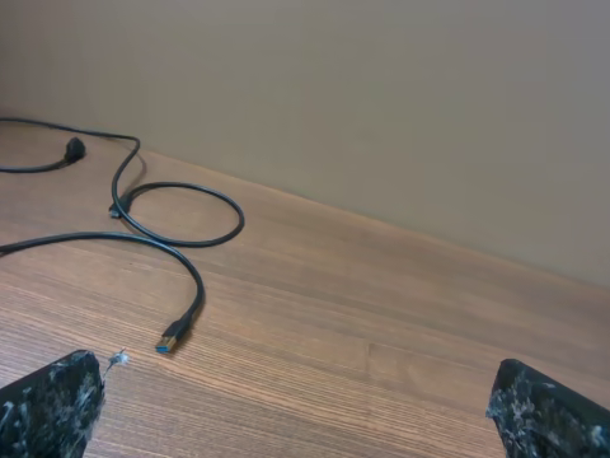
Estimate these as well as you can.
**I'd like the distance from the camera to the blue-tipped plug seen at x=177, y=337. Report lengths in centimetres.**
32.1 centimetres

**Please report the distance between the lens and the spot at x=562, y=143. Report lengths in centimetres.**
56.2 centimetres

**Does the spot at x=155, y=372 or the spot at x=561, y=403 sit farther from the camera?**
the spot at x=155, y=372

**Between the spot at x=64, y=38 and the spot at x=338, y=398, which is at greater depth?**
the spot at x=64, y=38

